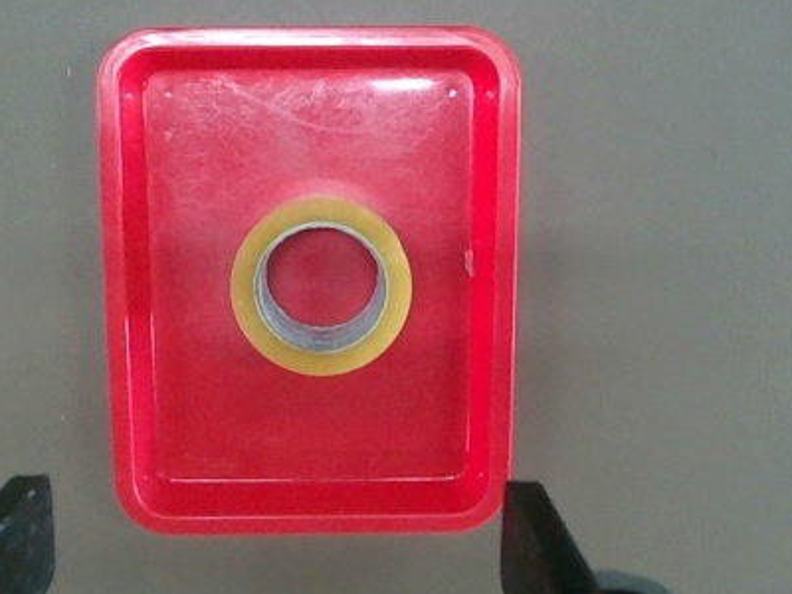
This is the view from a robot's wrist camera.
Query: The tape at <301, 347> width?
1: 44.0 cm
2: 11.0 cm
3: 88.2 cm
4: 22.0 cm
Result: 2
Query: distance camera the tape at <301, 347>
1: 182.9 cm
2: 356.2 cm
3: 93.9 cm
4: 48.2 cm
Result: 4
